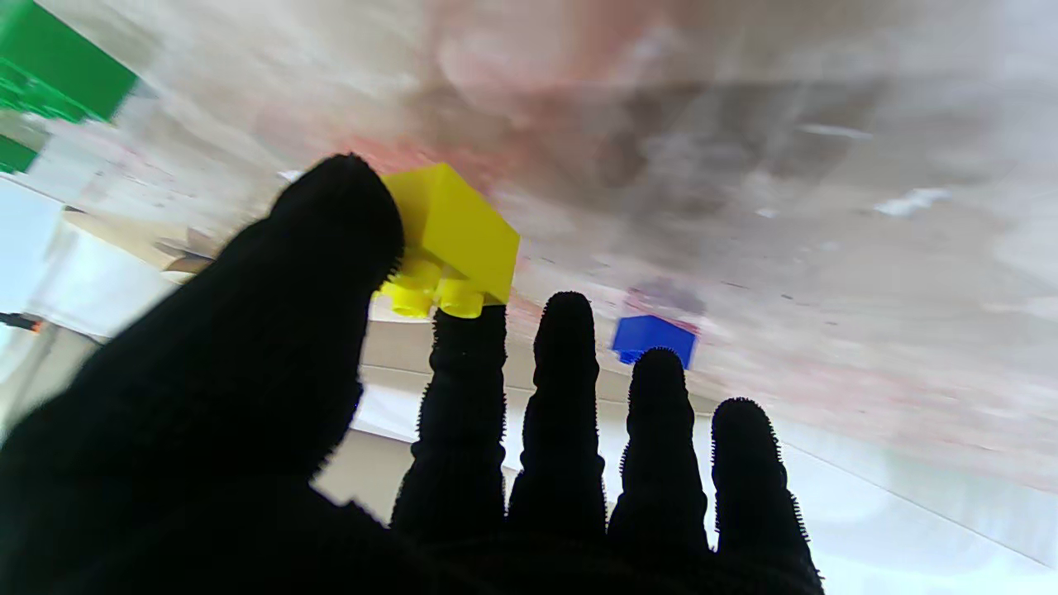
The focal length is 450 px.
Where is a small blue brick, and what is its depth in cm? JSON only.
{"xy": [645, 333], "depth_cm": 23.0}
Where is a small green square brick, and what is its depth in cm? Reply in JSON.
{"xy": [64, 81], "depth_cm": 13.3}
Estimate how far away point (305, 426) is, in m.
0.057
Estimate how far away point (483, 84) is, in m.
0.101
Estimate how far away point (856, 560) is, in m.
0.359
